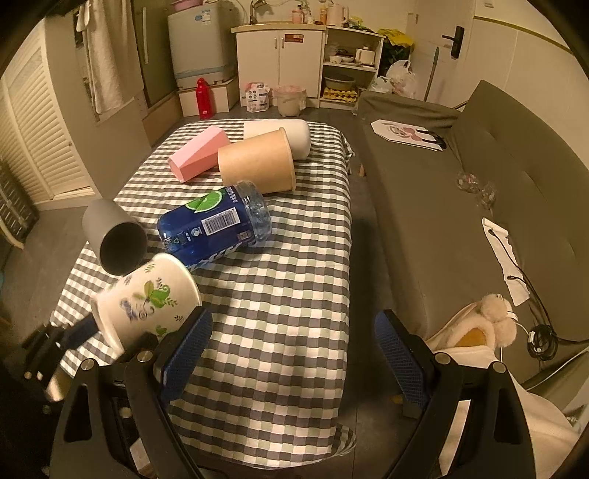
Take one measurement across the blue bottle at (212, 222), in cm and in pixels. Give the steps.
Physical size ≈ 6.3 cm
Endpoints: (202, 196), (226, 254)
Size in the image = sqrt((226 - 202)^2 + (254 - 196)^2) = 63 px
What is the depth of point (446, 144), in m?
0.868
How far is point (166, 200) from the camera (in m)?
0.301
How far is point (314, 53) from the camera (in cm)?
131.8
